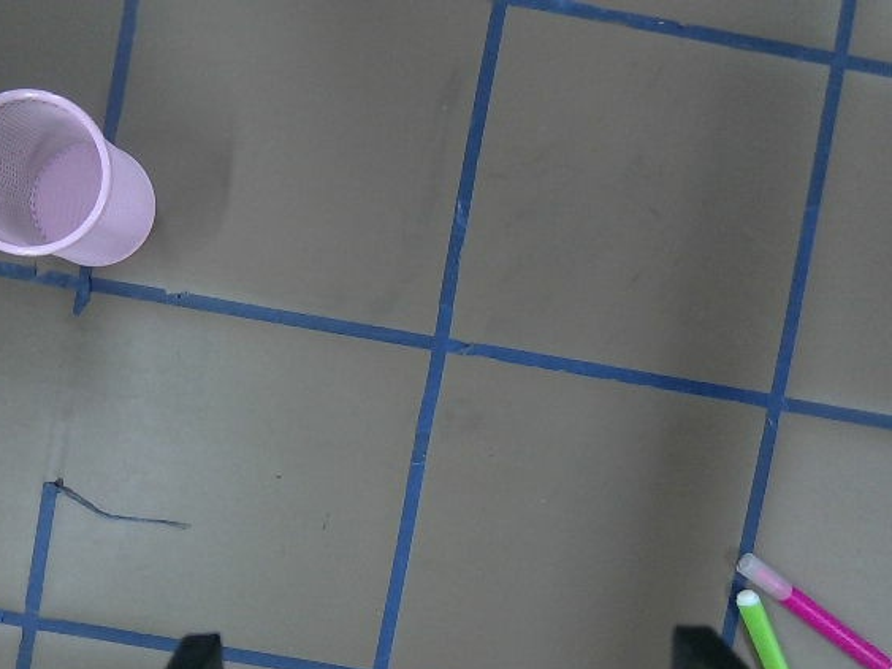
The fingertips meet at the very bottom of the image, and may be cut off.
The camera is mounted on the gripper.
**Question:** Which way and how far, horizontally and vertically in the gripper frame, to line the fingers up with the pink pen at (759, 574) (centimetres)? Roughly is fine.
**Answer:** right: 24 centimetres, then down: 11 centimetres

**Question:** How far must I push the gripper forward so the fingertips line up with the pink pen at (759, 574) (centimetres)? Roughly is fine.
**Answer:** 34 centimetres

